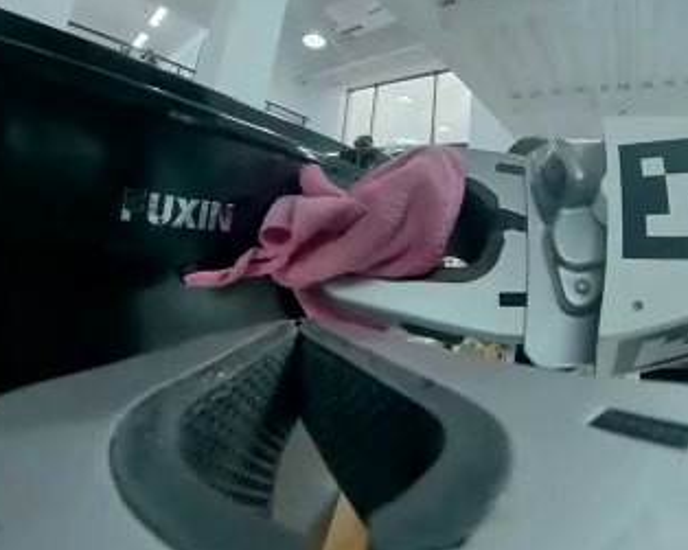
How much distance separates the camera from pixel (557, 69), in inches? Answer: Approx. 103 inches
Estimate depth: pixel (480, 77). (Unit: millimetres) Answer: Approx. 2745 millimetres
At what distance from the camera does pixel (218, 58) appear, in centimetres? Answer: Approx. 92 centimetres
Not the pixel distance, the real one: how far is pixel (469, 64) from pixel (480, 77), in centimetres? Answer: Approx. 29 centimetres
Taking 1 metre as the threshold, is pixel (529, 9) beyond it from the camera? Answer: Yes
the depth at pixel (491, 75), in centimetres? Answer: Approx. 285 centimetres
